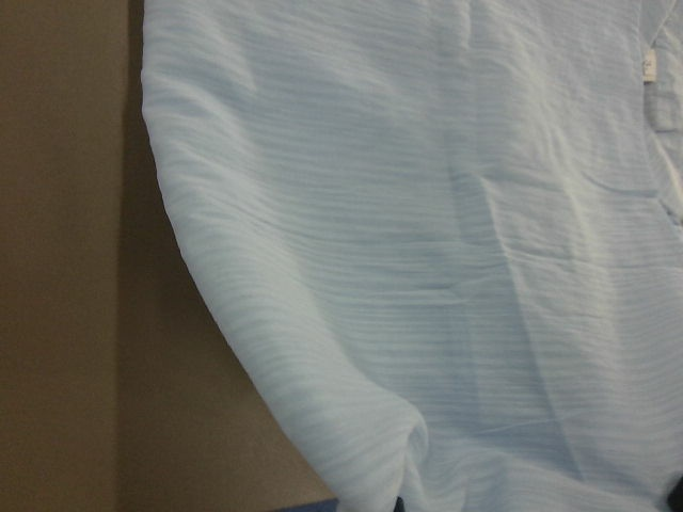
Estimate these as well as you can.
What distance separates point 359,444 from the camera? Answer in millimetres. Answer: 206 millimetres
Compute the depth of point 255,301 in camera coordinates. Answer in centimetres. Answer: 21.4 centimetres
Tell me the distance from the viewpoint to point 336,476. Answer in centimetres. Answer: 19.4 centimetres
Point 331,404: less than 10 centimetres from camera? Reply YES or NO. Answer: NO
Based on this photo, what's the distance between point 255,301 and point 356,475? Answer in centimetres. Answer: 8.2 centimetres
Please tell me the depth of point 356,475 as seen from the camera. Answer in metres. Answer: 0.197 metres
